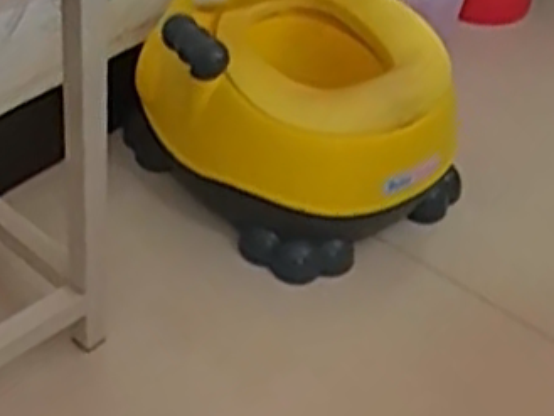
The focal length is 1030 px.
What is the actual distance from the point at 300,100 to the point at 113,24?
262 mm

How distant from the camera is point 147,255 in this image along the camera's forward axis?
1214mm

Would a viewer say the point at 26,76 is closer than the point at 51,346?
No

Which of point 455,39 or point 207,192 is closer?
point 207,192

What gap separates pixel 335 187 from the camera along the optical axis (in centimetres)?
108.5

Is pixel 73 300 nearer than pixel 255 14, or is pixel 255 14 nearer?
pixel 73 300

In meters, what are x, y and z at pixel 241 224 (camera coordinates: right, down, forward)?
(-0.040, 0.019, 1.159)

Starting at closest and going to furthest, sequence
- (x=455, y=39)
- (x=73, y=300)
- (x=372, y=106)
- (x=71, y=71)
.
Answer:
(x=71, y=71) → (x=73, y=300) → (x=372, y=106) → (x=455, y=39)

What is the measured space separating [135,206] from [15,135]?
0.560 feet

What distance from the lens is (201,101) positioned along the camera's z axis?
106.7 centimetres

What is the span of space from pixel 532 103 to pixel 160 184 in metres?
0.499

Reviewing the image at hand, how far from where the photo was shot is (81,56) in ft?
2.524

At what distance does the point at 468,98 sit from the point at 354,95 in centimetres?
32.8

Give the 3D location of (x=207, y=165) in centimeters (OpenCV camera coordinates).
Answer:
(-7.5, -4.6, 111.7)

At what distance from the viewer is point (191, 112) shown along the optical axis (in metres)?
1.078

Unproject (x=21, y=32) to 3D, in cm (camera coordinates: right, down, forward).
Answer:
(-26.5, -18.1, 106.2)

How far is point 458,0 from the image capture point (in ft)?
4.592

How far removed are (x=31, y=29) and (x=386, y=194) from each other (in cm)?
40.6

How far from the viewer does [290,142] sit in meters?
1.066

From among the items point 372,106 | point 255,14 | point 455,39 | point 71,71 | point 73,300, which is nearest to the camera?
point 71,71

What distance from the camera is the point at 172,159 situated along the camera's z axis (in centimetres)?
114.9

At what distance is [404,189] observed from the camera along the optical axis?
1080 mm

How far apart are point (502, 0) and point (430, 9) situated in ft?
0.631
